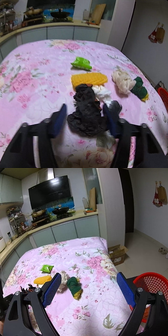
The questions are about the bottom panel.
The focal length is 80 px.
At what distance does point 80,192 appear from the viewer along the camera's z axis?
1338 mm

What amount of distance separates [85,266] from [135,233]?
91.29 inches

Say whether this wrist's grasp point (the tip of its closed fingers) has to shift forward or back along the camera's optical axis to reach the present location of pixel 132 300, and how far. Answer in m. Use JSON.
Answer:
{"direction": "back", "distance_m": 0.073}

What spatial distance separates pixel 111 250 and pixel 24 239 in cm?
134.4

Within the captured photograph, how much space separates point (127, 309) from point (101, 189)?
1.091 m

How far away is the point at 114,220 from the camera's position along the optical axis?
956 millimetres

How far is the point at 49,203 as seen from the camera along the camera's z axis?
52.15 inches

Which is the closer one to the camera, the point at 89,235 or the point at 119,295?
the point at 119,295

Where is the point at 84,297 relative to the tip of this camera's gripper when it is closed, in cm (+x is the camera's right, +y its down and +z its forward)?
(-1.0, 10.0, 8.6)

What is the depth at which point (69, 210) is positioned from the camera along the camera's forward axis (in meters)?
1.500

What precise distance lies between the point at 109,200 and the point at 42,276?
3.374 feet

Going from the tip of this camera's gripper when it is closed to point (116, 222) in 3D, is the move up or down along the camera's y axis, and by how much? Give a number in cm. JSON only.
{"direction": "up", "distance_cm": 44.2}

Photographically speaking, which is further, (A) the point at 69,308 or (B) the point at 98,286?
(B) the point at 98,286

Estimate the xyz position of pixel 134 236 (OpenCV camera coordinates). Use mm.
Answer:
(1358, -413, 1805)

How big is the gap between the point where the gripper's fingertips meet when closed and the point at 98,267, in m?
0.184

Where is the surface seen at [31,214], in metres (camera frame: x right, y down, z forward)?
(-0.958, -0.672, 1.086)

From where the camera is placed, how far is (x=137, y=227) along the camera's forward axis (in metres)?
1.931

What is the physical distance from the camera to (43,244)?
3.987ft

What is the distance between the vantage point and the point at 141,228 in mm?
1750

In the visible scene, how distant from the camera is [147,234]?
1.625m

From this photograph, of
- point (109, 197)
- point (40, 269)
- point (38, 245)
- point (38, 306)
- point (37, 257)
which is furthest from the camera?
point (38, 245)

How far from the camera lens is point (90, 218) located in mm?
1155

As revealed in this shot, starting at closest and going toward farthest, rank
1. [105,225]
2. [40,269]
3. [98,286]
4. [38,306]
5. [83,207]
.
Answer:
[38,306] < [98,286] < [40,269] < [105,225] < [83,207]

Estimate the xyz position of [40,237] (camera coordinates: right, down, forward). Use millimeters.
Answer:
(-703, -241, 1140)

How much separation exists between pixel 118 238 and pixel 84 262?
3.140 feet

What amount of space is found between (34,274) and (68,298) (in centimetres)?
24.6

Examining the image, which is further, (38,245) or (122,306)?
(38,245)
